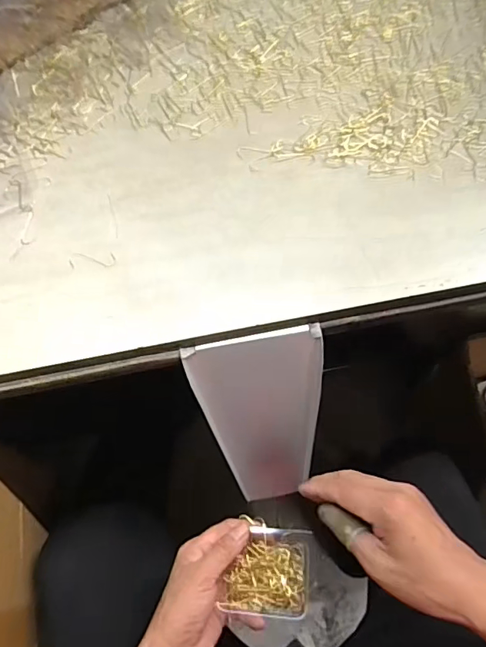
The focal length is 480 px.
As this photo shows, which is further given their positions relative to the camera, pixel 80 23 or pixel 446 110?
pixel 80 23

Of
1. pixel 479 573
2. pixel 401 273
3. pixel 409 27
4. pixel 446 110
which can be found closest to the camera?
pixel 479 573

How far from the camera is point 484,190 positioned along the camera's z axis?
0.447 m

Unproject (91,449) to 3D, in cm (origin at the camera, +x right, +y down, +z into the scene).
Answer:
(-20.4, 17.1, 64.4)

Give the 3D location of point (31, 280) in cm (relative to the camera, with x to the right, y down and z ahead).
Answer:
(-18.6, -3.8, 42.1)

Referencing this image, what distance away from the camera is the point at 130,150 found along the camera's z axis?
0.480 meters

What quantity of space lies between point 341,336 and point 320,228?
742 millimetres

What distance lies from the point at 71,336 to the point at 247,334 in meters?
0.147

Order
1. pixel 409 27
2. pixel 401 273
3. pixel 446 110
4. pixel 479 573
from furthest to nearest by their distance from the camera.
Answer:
pixel 409 27
pixel 446 110
pixel 401 273
pixel 479 573

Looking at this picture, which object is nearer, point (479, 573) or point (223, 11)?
point (479, 573)

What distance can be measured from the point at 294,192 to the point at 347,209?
52 mm

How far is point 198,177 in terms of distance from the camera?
0.461m

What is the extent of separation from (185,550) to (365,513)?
18.0 centimetres

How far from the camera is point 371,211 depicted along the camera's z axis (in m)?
0.435

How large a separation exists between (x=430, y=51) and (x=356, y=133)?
154 mm

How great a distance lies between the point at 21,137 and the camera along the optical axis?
48.8cm

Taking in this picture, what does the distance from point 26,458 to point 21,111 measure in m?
0.400

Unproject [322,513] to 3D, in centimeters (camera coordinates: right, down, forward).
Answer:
(6.2, 14.9, 37.2)

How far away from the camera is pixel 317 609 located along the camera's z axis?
96.8 centimetres

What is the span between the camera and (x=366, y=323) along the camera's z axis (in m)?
0.410

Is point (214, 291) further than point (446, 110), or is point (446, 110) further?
point (446, 110)

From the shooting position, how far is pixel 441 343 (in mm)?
797

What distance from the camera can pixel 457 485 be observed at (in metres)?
0.579
